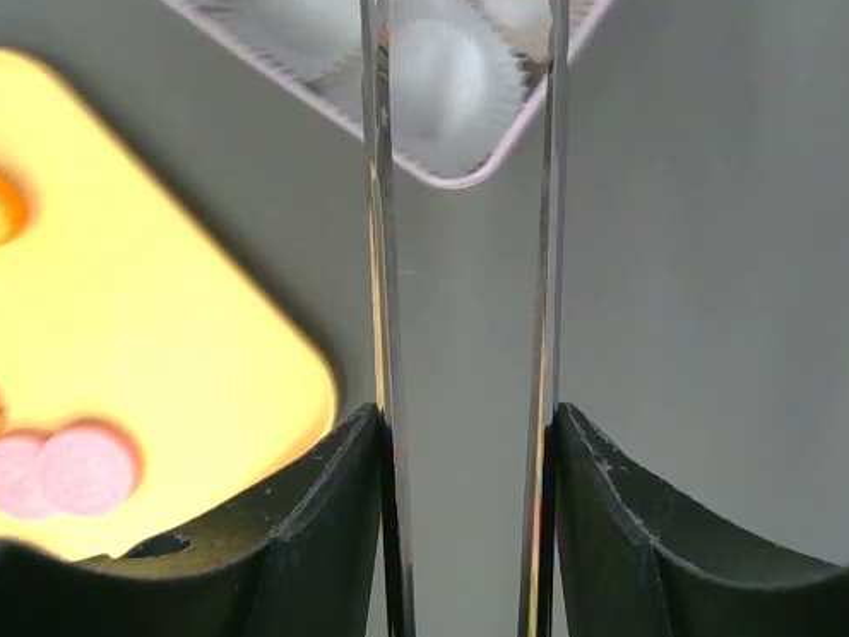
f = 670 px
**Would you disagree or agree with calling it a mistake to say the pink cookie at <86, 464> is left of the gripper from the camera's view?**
disagree

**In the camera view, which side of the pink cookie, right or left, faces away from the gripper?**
left

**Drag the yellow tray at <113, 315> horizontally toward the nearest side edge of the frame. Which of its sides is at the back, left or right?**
right

